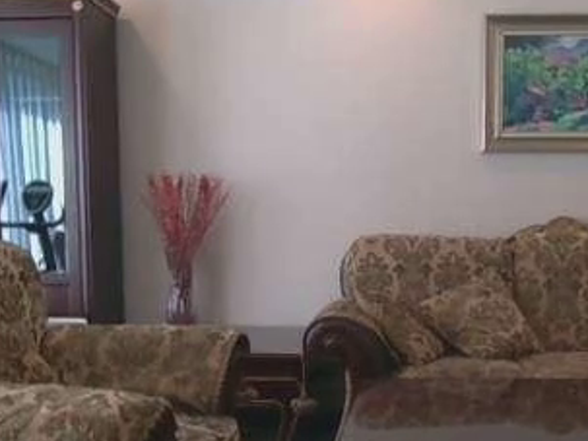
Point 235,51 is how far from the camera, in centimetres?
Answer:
Roughly 395.4 centimetres
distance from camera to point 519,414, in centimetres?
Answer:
Roughly 196.9 centimetres
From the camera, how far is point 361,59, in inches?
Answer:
Roughly 152.0 inches
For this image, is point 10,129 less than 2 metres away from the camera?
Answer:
No
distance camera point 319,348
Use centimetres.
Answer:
Roughly 292.3 centimetres
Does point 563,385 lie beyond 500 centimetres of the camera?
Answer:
No
